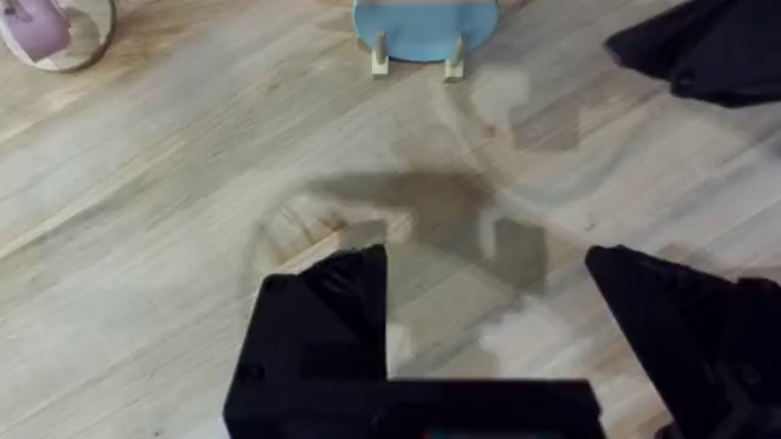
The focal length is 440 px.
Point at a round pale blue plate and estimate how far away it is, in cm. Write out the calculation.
Position in the image: (424, 28)
Endpoints: (356, 30), (492, 32)
Apparent size = sqrt((492 - 356)**2 + (32 - 30)**2) = 136 px
Actual size ~ 11.3 cm
Distance = focal length * actual size / apparent size = 440 * 11.3 / 136 = 36.6 cm
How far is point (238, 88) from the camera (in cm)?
41.4
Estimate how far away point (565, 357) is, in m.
0.418
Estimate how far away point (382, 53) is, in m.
0.388
